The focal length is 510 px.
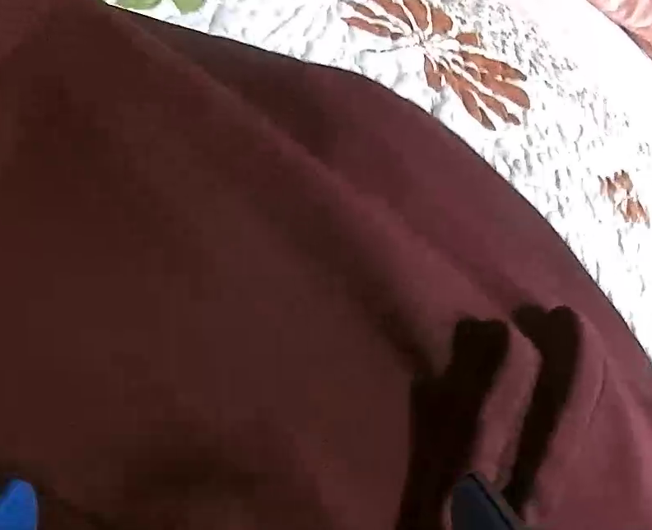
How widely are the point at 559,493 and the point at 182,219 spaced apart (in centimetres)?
15.4

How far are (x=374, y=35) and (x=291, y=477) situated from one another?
26.8cm

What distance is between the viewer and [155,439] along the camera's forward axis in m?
0.114

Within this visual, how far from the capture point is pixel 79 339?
0.377ft

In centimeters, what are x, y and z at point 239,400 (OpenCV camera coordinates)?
(-2.2, 3.5, 12.7)

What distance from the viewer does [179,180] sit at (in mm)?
143

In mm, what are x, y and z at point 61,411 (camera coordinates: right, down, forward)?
(-64, 34, 107)

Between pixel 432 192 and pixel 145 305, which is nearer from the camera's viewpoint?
pixel 145 305

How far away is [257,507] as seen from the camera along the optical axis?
0.118 meters

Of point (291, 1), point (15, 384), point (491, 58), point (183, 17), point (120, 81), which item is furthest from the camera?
point (491, 58)

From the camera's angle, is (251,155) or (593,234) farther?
(593,234)

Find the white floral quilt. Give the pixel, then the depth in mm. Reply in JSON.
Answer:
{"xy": [449, 73], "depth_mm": 317}

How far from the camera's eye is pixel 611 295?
11.27 inches

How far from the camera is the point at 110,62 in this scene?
14.8 centimetres

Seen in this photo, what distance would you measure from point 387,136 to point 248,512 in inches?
5.59

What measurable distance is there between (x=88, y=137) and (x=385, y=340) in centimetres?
11.0

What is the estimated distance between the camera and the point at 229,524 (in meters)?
0.114

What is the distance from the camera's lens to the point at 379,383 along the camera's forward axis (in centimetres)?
14.9
